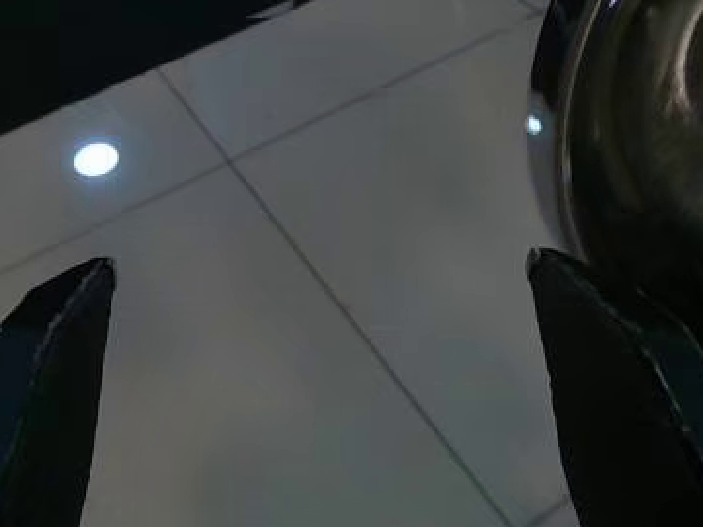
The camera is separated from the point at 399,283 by 95.8 cm.
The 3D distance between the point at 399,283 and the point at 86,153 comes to 45.0 cm.
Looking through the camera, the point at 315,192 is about 101.7 cm away.
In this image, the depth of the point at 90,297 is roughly 9.8 cm.
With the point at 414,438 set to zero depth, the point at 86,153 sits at 16.1 cm.
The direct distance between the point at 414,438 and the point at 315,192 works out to 32.8 cm.
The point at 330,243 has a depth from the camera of 98.0 cm.
